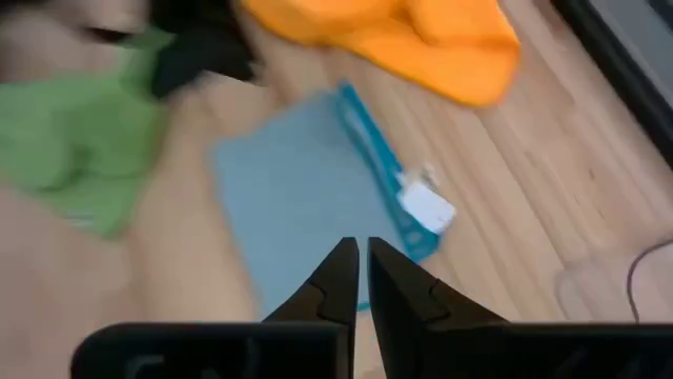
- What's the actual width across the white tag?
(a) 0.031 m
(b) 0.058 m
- (a)
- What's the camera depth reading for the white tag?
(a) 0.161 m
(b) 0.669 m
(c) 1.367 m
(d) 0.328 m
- (d)
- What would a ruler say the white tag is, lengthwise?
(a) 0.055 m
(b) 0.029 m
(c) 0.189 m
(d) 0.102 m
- (a)
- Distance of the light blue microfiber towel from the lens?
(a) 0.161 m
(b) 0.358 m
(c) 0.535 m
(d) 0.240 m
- (b)
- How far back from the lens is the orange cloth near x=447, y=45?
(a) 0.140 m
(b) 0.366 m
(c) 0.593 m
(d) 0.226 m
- (b)
